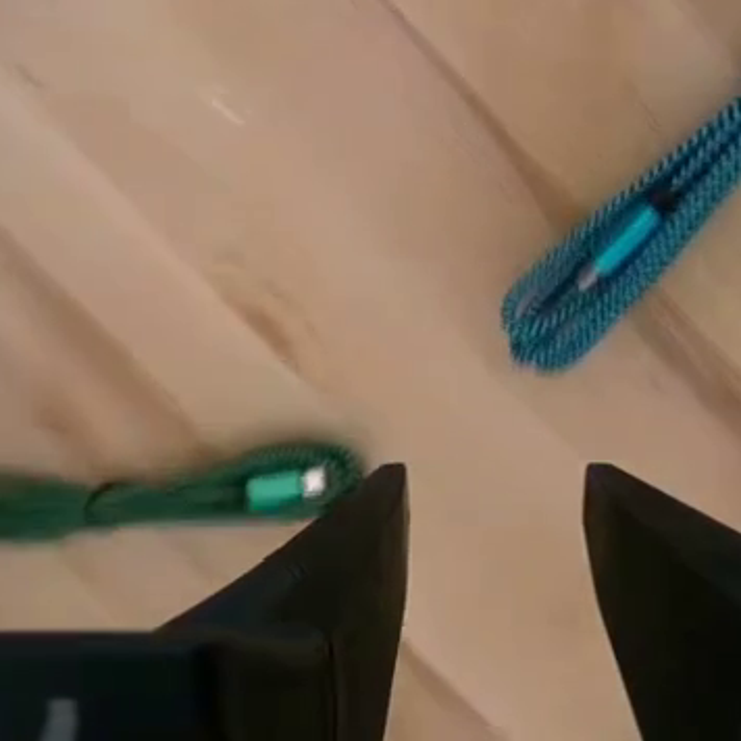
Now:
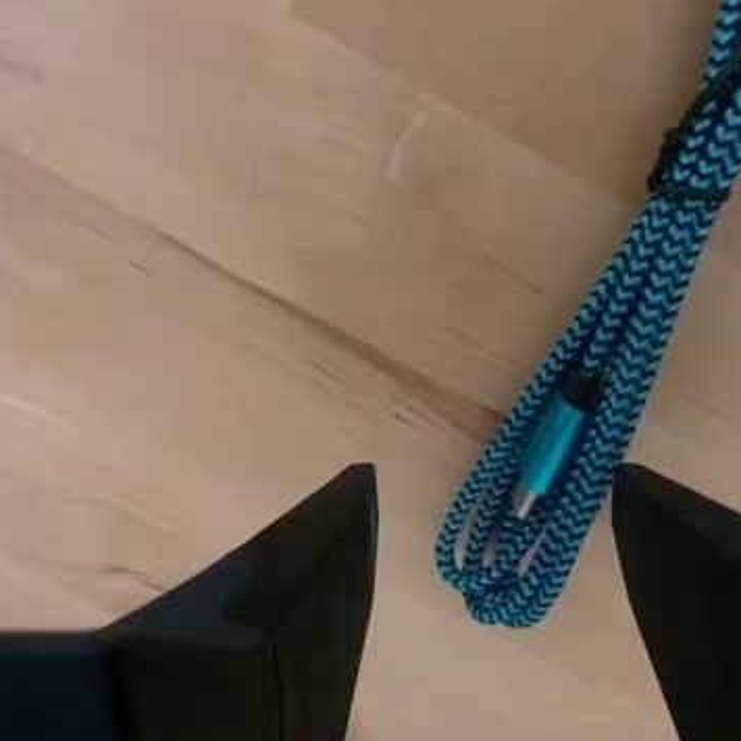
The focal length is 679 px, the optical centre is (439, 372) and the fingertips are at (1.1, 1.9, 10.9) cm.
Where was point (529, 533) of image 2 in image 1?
[581, 302]
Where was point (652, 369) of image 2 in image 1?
[712, 207]
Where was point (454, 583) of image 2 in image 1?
[509, 330]
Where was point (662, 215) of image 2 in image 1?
out of view
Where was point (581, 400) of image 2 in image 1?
[662, 205]
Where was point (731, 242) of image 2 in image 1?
out of view
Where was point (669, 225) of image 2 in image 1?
out of view
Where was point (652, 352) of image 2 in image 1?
[717, 194]
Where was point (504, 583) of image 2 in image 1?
[550, 336]
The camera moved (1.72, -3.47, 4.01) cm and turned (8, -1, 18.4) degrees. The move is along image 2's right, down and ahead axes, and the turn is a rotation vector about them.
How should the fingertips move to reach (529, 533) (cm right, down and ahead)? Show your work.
Same point in image 1: (581, 302)
Lens distortion: small
Corrected for the turn = (581, 302) rotated by (-8, 1, -18.4) degrees = (578, 353)
Shift in y = 353 - 533 = -180 px
Pixels from centre = 353 - 372 = -19 px
Depth = (focal length * move down - pixels from centre * move ahead) / shift = (679 * (-3.47) - (-19) * 4.01) / (-180) = (-2356.13 - (-76.19)) / (-180) = -2279.94 / (-180) = 12.7 cm
Right of the camera = (x - centre x) * depth / focal length = (529 - 439) * 12.7 / 679 = 1.7 cm
Down from the camera = (y - centre y) * depth / focal length = (533 - 372) * 12.7 / 679 = 3.0 cm
Offset = (right, down, depth) - fingertips = (1.7, 3.0, 12.7) - (1.1, 1.9, 10.9) = (0.6, 1.1, 1.8) cm
Would closing now pinch that exact spot? maybe
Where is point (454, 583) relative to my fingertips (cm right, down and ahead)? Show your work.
Same point in image 1: (509, 330)
Lens distortion: small
Corrected for the turn = (509, 330) rotated by (-8, 1, -18.4) degrees = (519, 401)
Shift in y = 401 - 583 = -182 px
Pixels from centre = 401 - 372 = 29 px
Depth = (focal length * move down - pixels from centre * move ahead) / shift = (679 * (-3.47) - 29 * 4.01) / (-182) = (-2356.13 - 116.29) / (-182) = -2472.42 / (-182) = 13.6 cm
Right of the camera = (x - centre x) * depth / focal length = (454 - 439) * 13.6 / 679 = 0.3 cm
Down from the camera = (y - centre y) * depth / focal length = (583 - 372) * 13.6 / 679 = 4.2 cm
Offset = (right, down, depth) - fingertips = (0.3, 4.2, 13.6) - (1.1, 1.9, 10.9) = (-0.8, 2.3, 2.7) cm
Would closing now pinch that exact spot? no
